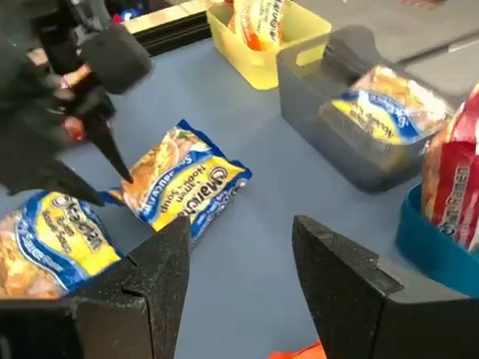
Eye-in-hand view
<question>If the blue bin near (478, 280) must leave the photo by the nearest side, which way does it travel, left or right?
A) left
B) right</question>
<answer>B) right</answer>
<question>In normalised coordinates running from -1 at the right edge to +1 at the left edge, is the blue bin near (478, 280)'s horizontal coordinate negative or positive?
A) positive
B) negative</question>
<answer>B) negative</answer>
